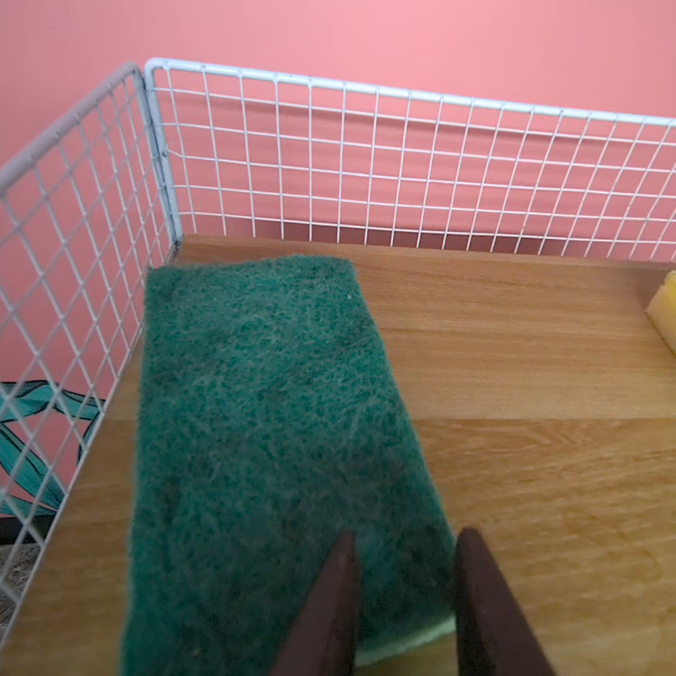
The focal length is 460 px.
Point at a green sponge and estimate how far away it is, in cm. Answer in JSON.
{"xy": [277, 449], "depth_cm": 11.2}
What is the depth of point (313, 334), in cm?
14.2
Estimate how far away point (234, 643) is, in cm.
8.5
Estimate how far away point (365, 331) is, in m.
0.15
